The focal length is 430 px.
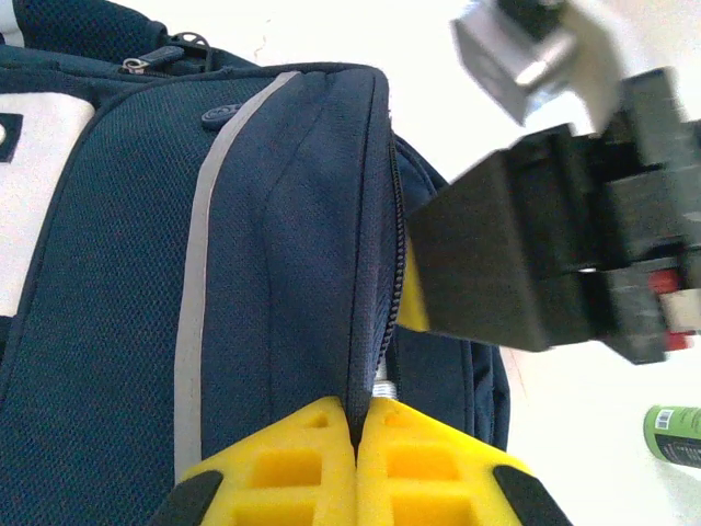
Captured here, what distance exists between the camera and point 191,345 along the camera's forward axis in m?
0.124

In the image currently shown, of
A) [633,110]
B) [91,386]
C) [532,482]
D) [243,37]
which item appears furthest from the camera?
[243,37]

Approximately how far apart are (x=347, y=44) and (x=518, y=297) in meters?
0.345

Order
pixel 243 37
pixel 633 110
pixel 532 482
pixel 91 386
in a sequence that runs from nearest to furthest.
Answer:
pixel 532 482 → pixel 633 110 → pixel 91 386 → pixel 243 37

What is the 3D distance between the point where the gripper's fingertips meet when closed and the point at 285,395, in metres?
0.030

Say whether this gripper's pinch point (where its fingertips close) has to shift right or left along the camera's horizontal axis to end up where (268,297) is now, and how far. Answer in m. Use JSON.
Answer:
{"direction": "left", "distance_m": 0.026}

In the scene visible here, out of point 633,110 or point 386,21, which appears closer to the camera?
point 633,110

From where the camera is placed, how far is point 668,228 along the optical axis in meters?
0.095

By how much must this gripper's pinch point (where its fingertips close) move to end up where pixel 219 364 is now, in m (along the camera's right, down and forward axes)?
(-0.039, -0.006, 0.028)

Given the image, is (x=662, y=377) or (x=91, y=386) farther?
(x=662, y=377)

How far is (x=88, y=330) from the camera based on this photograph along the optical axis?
0.142 m

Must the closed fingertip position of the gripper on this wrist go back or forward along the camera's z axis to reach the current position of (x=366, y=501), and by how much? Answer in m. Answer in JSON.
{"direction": "back", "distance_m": 0.037}

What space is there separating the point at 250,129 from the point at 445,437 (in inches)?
4.39

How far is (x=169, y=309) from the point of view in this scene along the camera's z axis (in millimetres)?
137

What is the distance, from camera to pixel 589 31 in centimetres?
12.5

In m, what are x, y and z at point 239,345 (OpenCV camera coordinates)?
(-0.032, 0.024, 0.122)

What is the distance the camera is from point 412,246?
0.144 meters

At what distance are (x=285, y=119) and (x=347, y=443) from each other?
0.353 feet

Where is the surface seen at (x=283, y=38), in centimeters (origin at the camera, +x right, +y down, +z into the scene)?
(-5.9, -19.3, 37.0)

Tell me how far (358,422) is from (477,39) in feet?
0.431

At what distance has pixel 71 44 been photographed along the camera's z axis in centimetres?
26.6

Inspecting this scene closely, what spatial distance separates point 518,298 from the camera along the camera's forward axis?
118mm

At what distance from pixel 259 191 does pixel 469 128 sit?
1.072 ft

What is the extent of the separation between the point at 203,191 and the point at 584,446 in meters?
0.377

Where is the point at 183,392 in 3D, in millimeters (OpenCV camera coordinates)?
(-48, 37, 122)

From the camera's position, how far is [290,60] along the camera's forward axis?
1.215 feet
